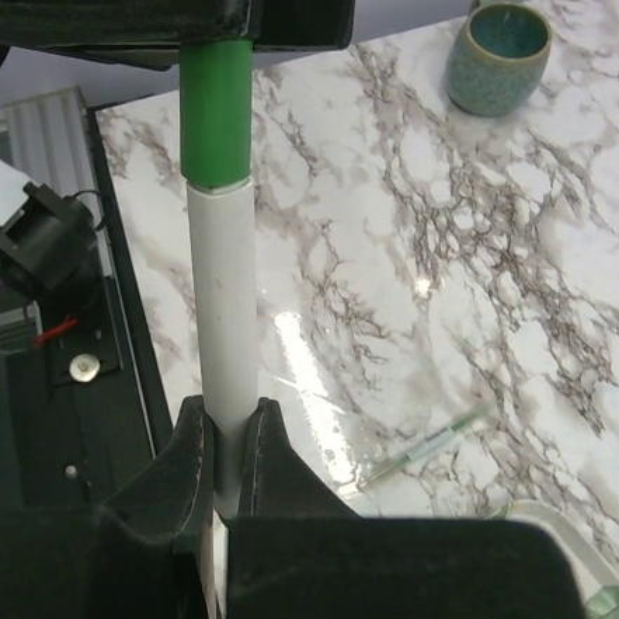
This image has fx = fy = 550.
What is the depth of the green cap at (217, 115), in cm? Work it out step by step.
True span ~ 1.2 cm
Opposite edges: (180, 115), (250, 115)
Span in the image = 250 - 180 = 70 px
Depth = focal length * true span / span in the image = 550 * 1.2 / 70 = 9.4 cm
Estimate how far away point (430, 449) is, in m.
0.506
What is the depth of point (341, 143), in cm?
64.8
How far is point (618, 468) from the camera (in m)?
0.495
